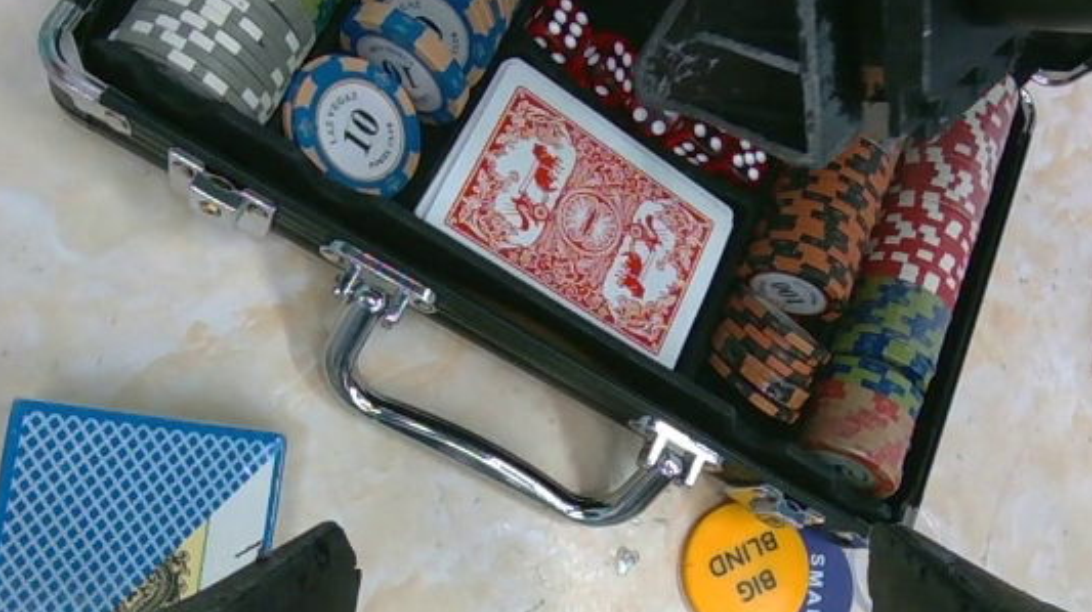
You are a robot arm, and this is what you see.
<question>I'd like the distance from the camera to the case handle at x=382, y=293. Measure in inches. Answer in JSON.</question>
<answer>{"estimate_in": 9.6}</answer>
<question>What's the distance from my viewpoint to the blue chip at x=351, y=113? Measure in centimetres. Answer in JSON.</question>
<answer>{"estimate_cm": 24.9}</answer>
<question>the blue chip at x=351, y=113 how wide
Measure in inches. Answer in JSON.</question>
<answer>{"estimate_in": 1.6}</answer>
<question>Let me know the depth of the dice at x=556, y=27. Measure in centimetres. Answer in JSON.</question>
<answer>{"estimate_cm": 27.8}</answer>
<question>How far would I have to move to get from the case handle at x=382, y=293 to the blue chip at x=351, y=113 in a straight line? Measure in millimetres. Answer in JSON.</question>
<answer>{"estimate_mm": 53}</answer>
